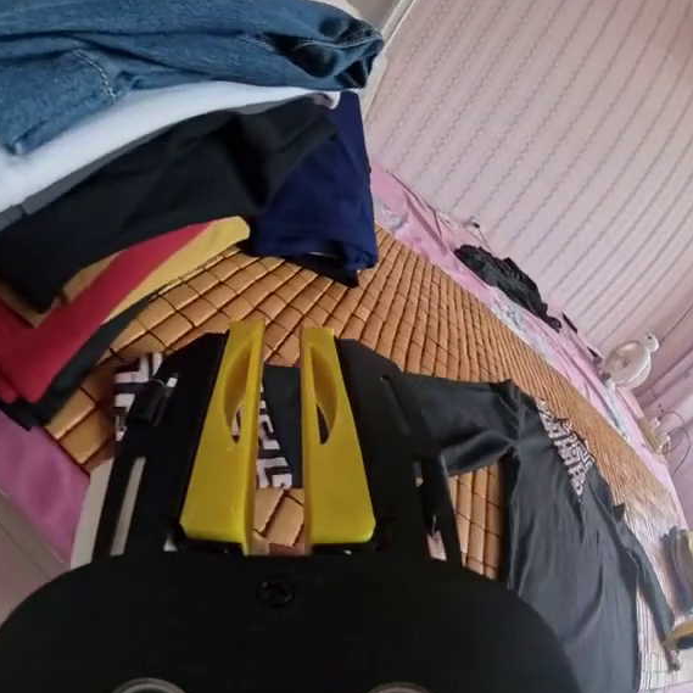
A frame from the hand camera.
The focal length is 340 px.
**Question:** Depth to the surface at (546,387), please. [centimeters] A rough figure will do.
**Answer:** I'd say 82 cm.

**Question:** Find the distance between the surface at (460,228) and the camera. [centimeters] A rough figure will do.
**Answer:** It's about 177 cm away.

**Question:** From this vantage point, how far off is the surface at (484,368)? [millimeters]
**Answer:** 641 mm.

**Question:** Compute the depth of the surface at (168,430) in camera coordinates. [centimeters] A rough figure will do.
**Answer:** I'd say 7 cm.

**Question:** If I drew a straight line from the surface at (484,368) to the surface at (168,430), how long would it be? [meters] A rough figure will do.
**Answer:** They're about 0.65 m apart.

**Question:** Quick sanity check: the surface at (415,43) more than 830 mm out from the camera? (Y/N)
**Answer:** Y.

